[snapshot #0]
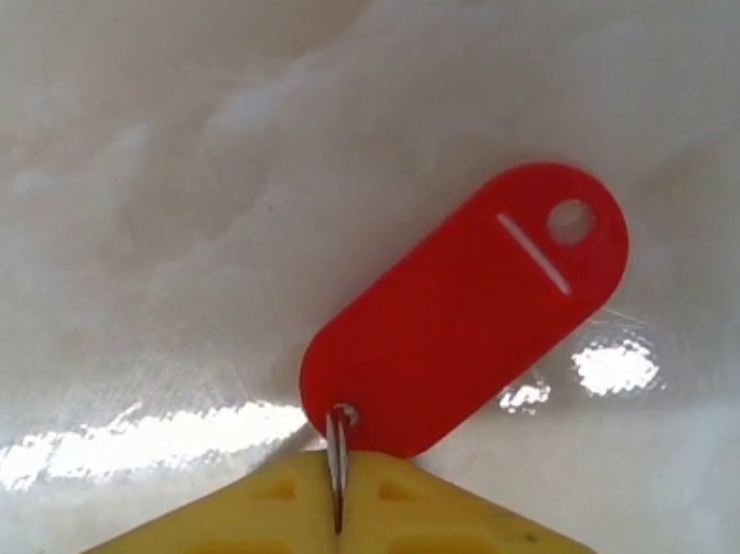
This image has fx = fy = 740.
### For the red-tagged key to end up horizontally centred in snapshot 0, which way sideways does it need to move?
Left

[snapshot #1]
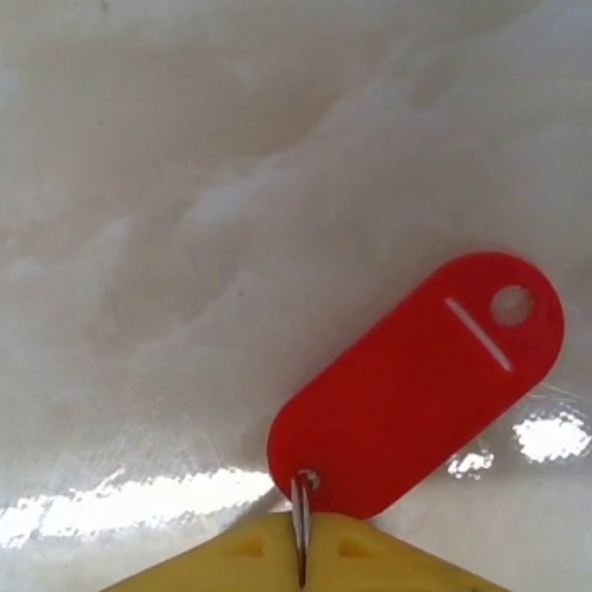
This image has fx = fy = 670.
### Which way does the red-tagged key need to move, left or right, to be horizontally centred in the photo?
Left

